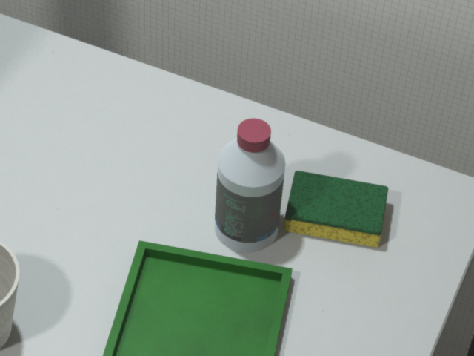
- is the camera less than 3 m away from the sponge located at (336, 208)
Format: JSON
- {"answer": true}
- The point at (364, 76) is how far from the camera in metres? Format: JSON
- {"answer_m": 1.50}
- Tell me how far into the scene the bottle located at (249, 189) sits, measured from the camera. (in metres) Format: JSON
- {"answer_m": 1.16}
- What's the spatial distance between the sponge located at (336, 208) and the point at (172, 317) in metres? Format: JSON
- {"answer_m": 0.19}
- For the point at (178, 260) and the point at (172, 34), whose distance to the camera is larger? Format: JSON
- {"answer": "point at (172, 34)"}
- is the point at (413, 72) further away than 2.2 m from cam
Format: JSON
- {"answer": false}
